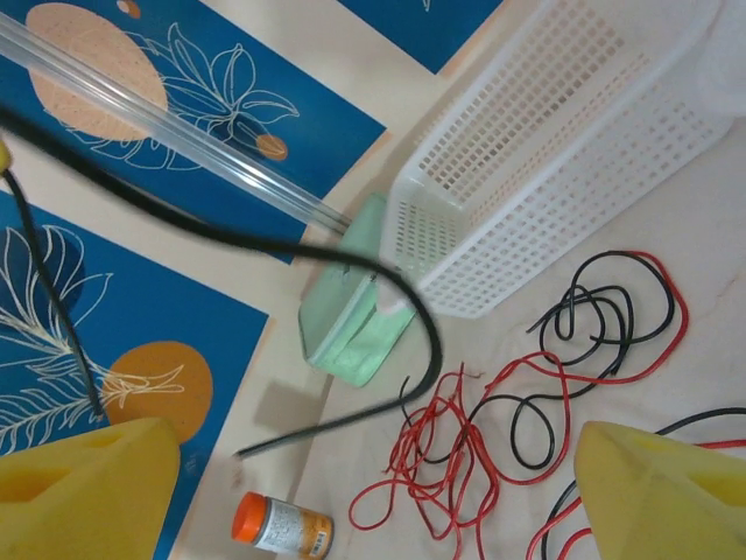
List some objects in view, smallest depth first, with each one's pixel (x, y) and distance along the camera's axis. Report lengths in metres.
1. black wire: [720, 412]; 0.246 m
2. black wire: [562, 314]; 0.386 m
3. red wire: [438, 504]; 0.390 m
4. white plastic basket: [591, 105]; 0.482 m
5. orange-capped bottle: [274, 525]; 0.506 m
6. mint green container: [344, 335]; 0.599 m
7. clear plastic tube: [18, 43]; 0.729 m

